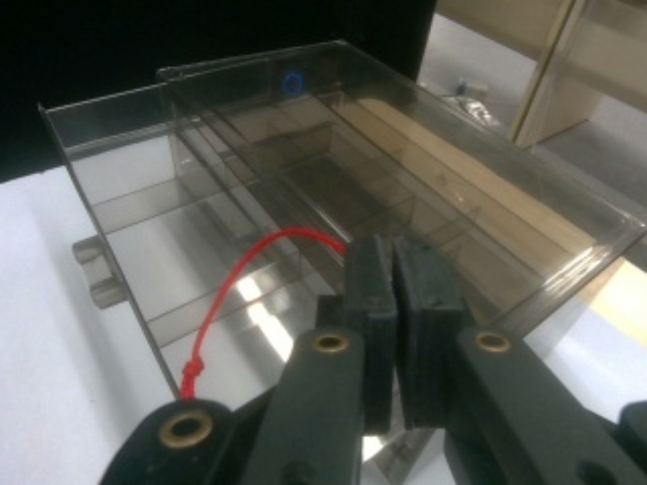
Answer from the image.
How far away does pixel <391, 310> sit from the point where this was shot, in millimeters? 77 millimeters.
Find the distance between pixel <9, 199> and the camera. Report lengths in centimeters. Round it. 33 centimeters.
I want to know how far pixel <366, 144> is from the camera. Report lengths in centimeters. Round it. 32 centimeters.
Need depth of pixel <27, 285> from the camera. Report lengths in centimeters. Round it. 27 centimeters.
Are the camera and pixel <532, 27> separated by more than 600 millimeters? Yes.
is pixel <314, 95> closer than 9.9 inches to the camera No.
